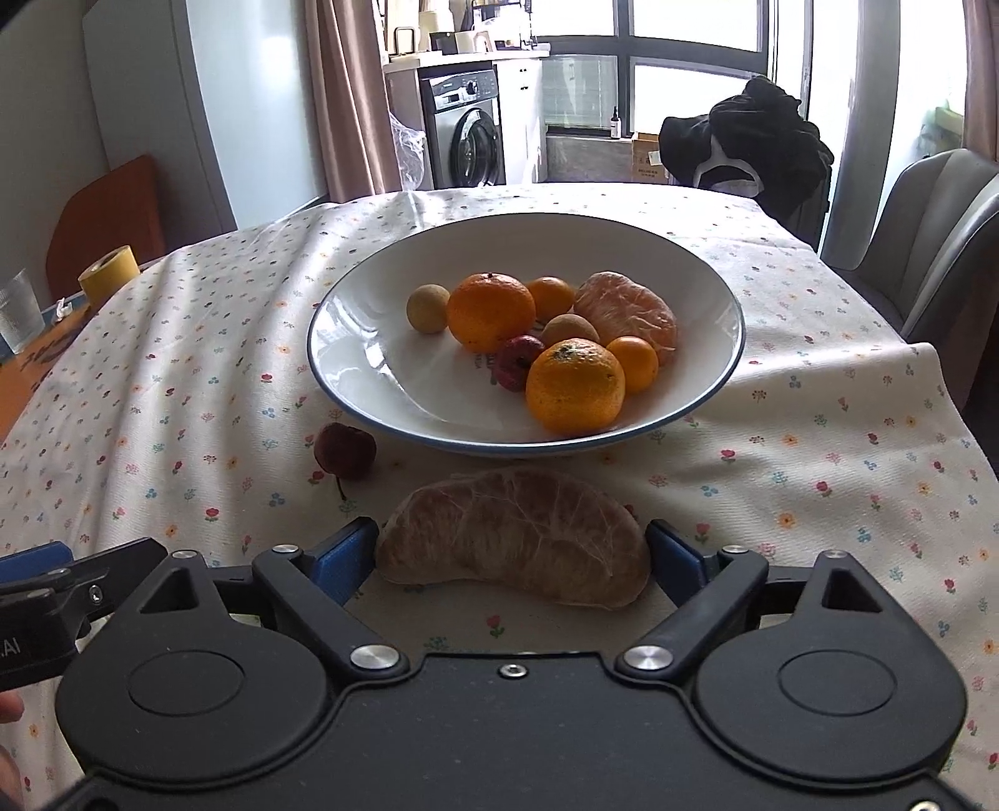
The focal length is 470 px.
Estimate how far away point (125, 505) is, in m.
0.171
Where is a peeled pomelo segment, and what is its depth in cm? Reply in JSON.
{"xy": [619, 308], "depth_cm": 22.8}
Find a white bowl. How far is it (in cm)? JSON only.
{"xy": [411, 384], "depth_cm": 22.0}
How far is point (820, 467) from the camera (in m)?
0.172
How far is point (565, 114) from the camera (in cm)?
244.2
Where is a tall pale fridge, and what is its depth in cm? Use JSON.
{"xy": [206, 85], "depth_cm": 61.6}
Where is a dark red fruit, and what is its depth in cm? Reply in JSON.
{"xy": [515, 359], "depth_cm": 19.9}
